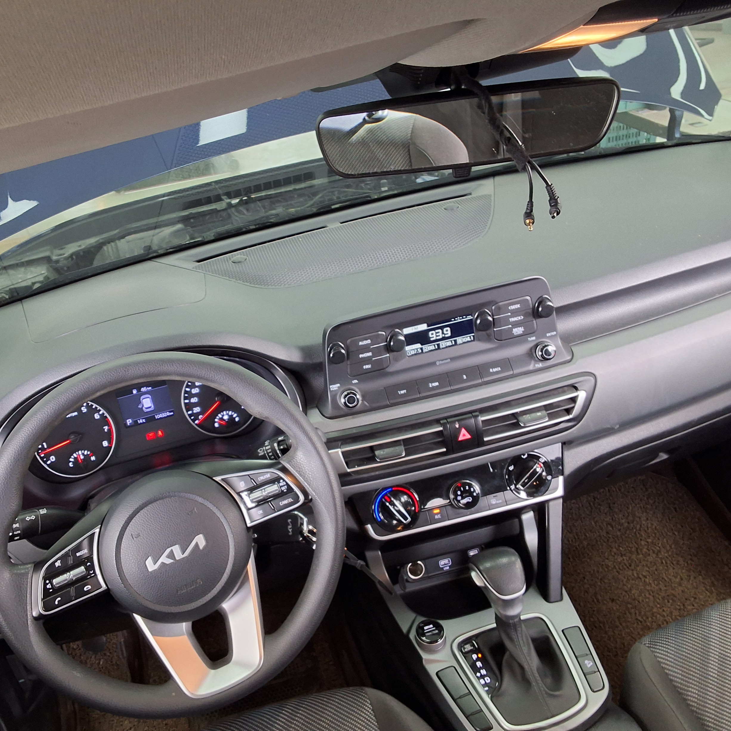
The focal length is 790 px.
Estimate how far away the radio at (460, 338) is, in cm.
95.0
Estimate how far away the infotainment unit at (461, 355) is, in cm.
95.0
